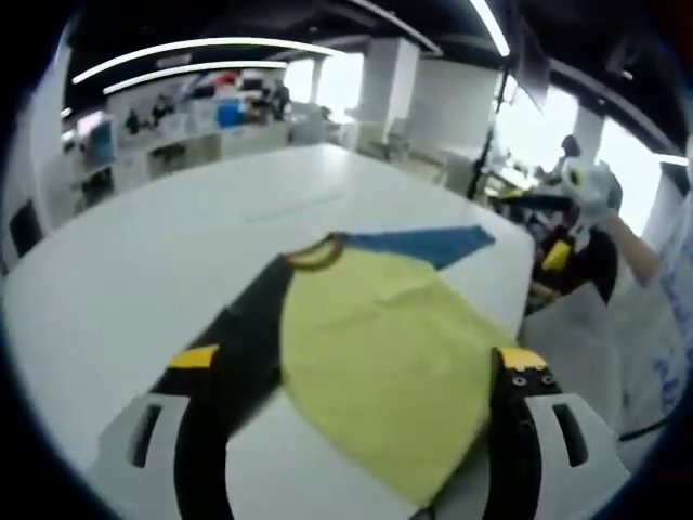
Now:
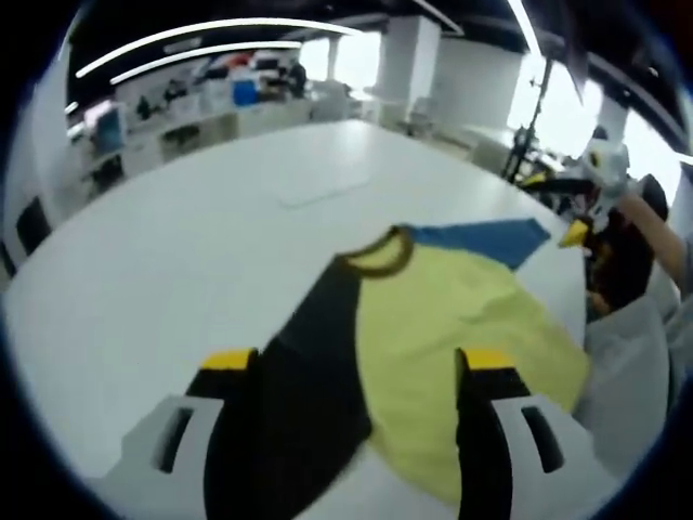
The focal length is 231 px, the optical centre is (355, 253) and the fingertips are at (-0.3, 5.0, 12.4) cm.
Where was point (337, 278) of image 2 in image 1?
[276, 270]
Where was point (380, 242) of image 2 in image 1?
[317, 245]
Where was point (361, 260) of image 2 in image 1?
[297, 258]
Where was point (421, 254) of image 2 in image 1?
[349, 254]
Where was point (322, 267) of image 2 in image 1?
[267, 262]
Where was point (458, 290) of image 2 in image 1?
[378, 282]
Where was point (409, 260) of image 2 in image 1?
[338, 258]
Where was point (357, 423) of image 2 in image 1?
[266, 367]
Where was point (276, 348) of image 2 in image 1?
[223, 316]
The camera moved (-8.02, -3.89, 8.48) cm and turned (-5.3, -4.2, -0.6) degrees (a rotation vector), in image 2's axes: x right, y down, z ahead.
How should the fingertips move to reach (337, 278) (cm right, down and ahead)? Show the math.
Match in image 1: (276, 270)
Lens distortion: too large to triangulate
Depth by eye ≈ 29.6 cm
Right of the camera = (x - centre x) · depth / focal length = (337 - 355) · 29.6 / 231 = -2.3 cm
Down from the camera = (y - centre y) · depth / focal length = (278 - 253) · 29.6 / 231 = 3.2 cm
From the fingertips = (right, down, depth) - fingertips = (-2.3, 3.2, 29.6) - (-0.3, 5.0, 12.4) = (-2.0, -1.8, 17.2) cm
Is that point where the fingertips would close? no
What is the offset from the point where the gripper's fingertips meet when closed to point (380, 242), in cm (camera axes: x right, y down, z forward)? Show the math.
Match in image 1: (317, 245)
Lens distortion: small
With the camera's turn undone = (317, 245) rotated by (5.3, 4.2, 0.6) degrees = (334, 223)
Shift in x = 334 - 380 = -46 px
Pixels from centre = 334 - 355 = -21 px
Depth = (focal length · move right - pixels from centre · move ahead) / shift = (231 · (-8.02) - (-21) · 8.48) / (-46) = (-1852.62 - (-178.08)) / (-46) = -1674.54 / (-46) = 36.4 cm
Right of the camera = (x - centre x) · depth / focal length = (380 - 355) · 36.4 / 231 = 3.9 cm
Down from the camera = (y - centre y) · depth / focal length = (242 - 253) · 36.4 / 231 = -1.7 cm
From the fingertips = (right, down, depth) - fingertips = (3.9, -1.7, 36.4) - (-0.3, 5.0, 12.4) = (4.2, -6.7, 24.0) cm
Is that point where the fingertips would close? no
